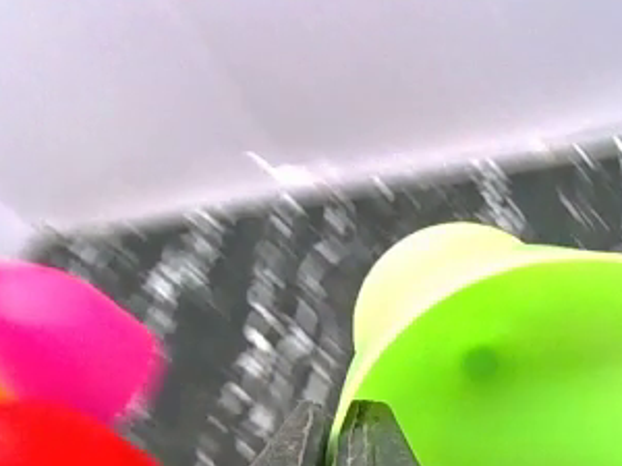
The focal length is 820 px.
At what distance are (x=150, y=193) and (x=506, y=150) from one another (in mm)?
416

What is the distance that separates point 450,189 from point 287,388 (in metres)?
0.232

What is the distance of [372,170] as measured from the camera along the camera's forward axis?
31.76 inches

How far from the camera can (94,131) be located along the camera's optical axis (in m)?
0.896

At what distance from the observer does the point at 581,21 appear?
63.6 centimetres

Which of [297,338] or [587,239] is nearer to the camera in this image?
[587,239]

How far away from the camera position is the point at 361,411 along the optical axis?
132 mm

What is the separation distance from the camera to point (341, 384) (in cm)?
65.5

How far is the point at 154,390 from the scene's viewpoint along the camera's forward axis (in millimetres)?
758

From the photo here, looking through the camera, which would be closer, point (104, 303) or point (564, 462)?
point (564, 462)

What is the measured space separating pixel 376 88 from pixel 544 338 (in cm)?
59.0

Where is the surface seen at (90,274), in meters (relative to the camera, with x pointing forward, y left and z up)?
(0.936, 0.246, -0.048)

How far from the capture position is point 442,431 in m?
0.181

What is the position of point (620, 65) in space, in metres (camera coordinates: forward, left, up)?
(0.653, -0.249, 0.135)

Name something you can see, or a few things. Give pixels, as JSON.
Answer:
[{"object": "glass", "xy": [608, 390]}]

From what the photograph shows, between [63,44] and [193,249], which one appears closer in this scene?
[63,44]

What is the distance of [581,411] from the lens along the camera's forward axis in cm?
17.4

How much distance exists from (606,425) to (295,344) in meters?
0.546
